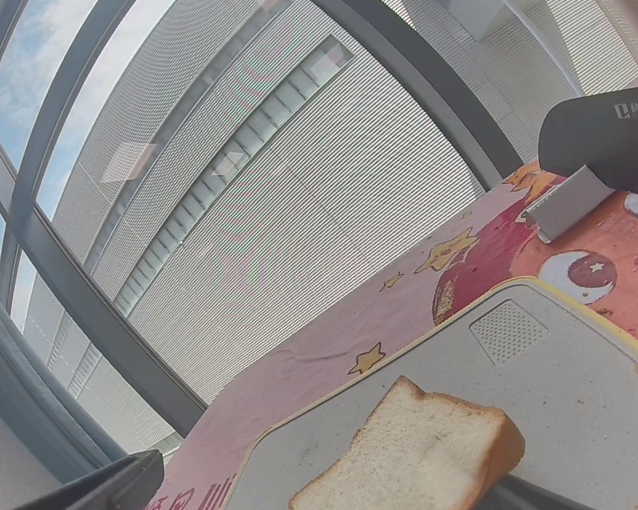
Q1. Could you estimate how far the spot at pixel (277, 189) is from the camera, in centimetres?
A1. The camera is 86.9 centimetres from the spot at pixel (277, 189).

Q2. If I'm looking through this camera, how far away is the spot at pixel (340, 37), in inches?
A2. Depth: 28.3 inches.

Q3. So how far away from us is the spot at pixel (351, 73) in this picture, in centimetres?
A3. 74.5 centimetres or so.

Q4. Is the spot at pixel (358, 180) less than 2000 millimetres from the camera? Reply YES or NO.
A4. YES

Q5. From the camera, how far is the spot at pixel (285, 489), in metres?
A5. Estimated at 0.133 metres.

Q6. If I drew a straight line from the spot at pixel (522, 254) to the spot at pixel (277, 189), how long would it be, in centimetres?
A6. roughly 75.1 centimetres

